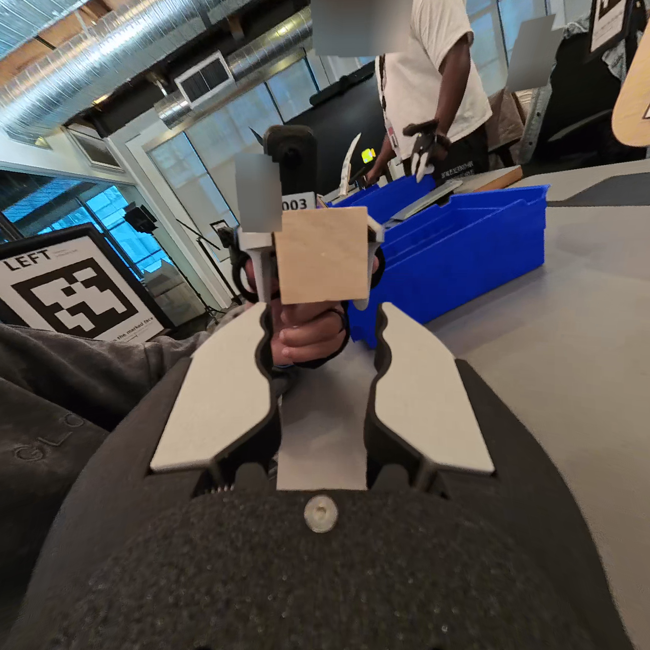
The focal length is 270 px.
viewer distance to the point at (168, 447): 0.06 m
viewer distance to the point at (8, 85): 2.41 m
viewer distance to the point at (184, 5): 2.33 m
